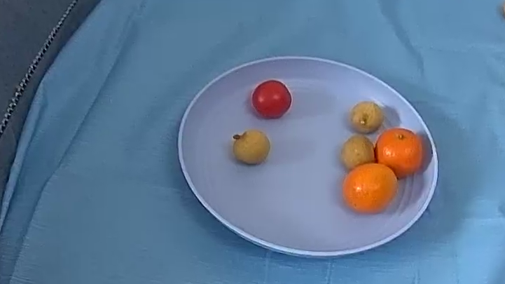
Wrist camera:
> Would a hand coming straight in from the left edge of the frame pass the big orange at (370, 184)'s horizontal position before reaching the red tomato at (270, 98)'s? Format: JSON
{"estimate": "no"}
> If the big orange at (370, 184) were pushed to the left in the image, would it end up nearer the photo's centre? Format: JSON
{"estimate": "yes"}
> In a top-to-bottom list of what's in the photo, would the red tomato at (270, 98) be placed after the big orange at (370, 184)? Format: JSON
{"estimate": "no"}
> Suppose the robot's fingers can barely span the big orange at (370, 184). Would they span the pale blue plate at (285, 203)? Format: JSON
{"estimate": "no"}
